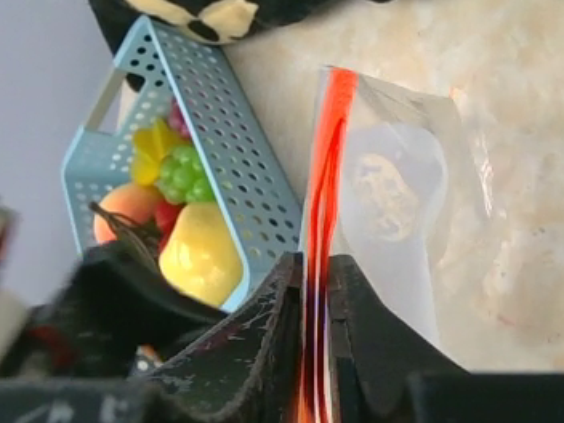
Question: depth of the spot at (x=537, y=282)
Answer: 33.7 cm.

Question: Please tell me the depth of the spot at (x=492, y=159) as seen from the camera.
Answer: 36.4 cm.

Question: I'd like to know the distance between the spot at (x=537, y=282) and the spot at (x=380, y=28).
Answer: 21.4 cm.

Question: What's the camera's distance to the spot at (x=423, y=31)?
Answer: 41.1 cm.

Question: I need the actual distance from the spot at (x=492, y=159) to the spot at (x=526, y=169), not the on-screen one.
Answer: 2.3 cm.

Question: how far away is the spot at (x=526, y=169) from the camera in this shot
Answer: 34.6 cm.

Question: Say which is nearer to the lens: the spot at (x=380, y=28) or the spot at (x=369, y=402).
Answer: The spot at (x=369, y=402).

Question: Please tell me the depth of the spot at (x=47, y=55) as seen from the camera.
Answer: 77.1 cm.

